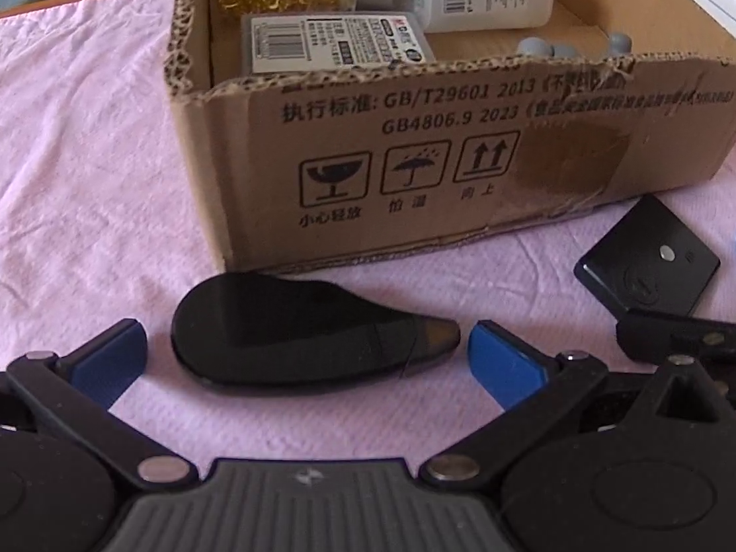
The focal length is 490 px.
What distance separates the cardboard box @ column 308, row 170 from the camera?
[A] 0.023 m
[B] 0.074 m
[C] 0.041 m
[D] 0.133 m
[D] 0.133 m
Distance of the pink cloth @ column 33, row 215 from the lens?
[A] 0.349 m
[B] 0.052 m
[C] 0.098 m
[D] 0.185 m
[D] 0.185 m
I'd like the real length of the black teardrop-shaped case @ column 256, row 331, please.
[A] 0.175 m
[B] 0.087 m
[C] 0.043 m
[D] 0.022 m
[B] 0.087 m
